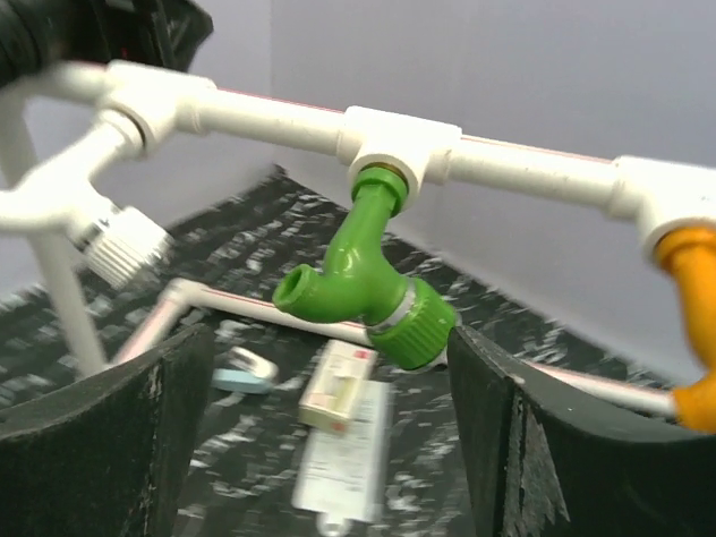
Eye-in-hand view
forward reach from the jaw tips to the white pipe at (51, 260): 20 cm.
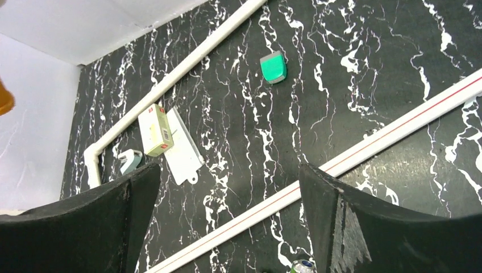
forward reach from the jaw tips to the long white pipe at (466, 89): 16 cm.
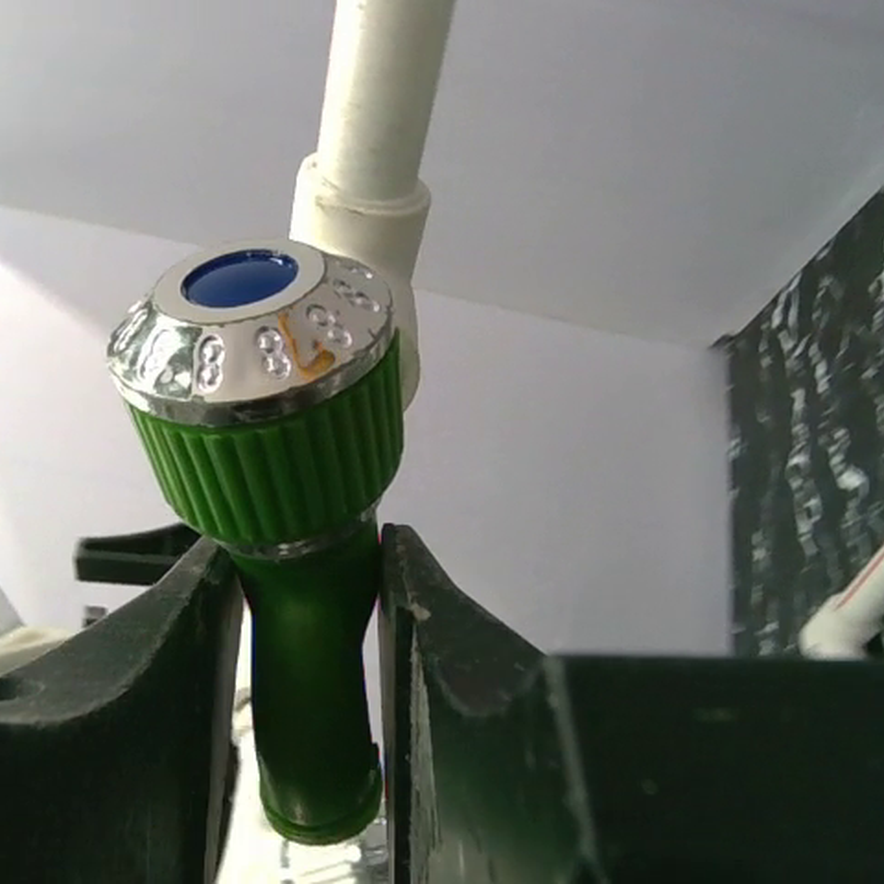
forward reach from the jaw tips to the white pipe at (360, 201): 8 cm.
